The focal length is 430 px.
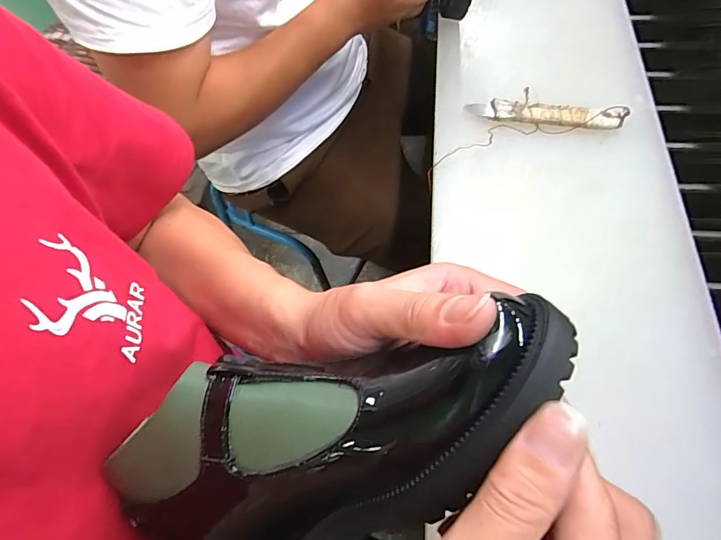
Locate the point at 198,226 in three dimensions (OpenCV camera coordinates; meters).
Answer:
(-0.132, -0.035, 0.353)

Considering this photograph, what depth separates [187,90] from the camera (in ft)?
1.464

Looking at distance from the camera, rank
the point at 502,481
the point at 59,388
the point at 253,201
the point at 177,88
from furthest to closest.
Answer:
the point at 253,201, the point at 177,88, the point at 59,388, the point at 502,481

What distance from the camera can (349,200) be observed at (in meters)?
0.757

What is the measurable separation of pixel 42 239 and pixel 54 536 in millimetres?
138

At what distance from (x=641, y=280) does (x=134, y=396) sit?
0.419 metres

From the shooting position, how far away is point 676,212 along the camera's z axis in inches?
15.99

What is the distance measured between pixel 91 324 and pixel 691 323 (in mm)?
444

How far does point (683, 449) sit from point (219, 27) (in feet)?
2.021

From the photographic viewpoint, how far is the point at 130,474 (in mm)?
219

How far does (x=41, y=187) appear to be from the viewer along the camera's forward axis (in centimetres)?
21.5

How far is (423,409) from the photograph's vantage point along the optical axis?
0.593 feet

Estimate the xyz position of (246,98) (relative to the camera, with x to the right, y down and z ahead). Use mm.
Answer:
(-126, -189, 478)

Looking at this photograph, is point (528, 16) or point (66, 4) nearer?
point (66, 4)

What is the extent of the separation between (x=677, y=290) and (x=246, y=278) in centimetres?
36.9

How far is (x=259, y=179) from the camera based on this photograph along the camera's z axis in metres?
0.656

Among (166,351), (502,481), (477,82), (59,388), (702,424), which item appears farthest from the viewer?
(477,82)

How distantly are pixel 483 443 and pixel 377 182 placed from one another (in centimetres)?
66.8

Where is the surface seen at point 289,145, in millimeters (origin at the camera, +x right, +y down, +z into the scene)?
(-106, -185, 644)

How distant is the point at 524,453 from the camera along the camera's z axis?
15.1 cm

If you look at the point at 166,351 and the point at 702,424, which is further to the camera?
the point at 702,424

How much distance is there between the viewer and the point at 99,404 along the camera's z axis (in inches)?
8.60
